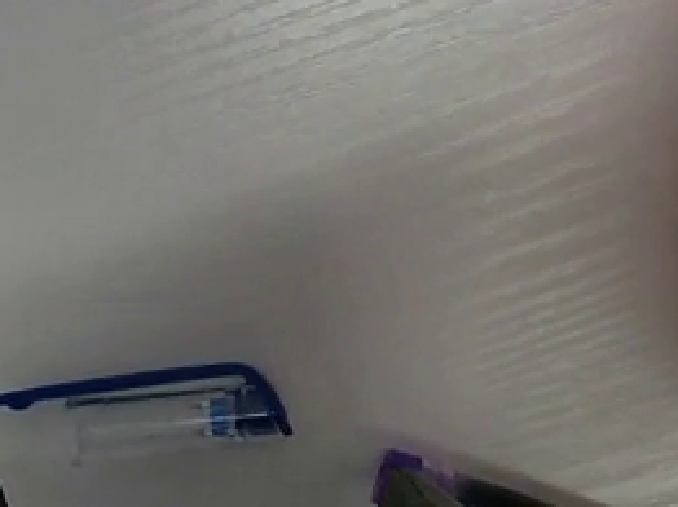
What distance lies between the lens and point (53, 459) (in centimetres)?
16.7

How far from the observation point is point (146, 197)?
0.162 m

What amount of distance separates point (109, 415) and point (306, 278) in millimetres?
40

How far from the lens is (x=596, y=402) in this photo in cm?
16.5

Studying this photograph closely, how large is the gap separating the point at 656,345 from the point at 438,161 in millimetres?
44

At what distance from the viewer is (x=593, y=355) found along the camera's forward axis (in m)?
0.165

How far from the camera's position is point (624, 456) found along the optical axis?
0.546 feet

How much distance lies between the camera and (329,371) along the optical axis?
16.5 cm

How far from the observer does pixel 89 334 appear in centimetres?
16.4

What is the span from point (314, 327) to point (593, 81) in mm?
56

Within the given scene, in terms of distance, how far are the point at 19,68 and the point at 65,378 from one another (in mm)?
50

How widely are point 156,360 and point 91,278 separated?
0.67 inches

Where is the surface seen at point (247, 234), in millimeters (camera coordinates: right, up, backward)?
(-15, 3, -162)

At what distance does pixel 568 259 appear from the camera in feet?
0.535

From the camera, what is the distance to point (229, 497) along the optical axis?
0.167 m

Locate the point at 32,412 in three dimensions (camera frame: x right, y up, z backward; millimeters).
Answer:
(-51, -27, -166)

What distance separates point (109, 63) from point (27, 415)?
2.32 inches

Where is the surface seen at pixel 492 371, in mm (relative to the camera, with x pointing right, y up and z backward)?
(24, -19, -165)
